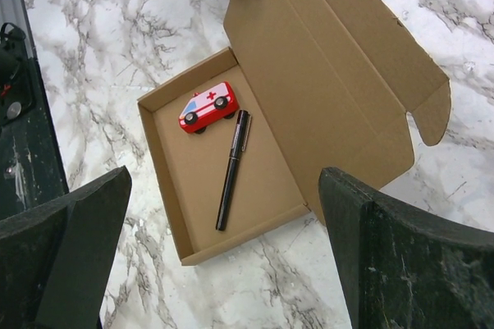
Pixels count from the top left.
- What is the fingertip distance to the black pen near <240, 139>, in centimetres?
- Something like 20.2 cm.
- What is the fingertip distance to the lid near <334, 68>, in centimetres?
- Something like 12.2 cm.
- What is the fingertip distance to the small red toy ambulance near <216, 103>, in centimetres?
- Something like 21.5 cm.
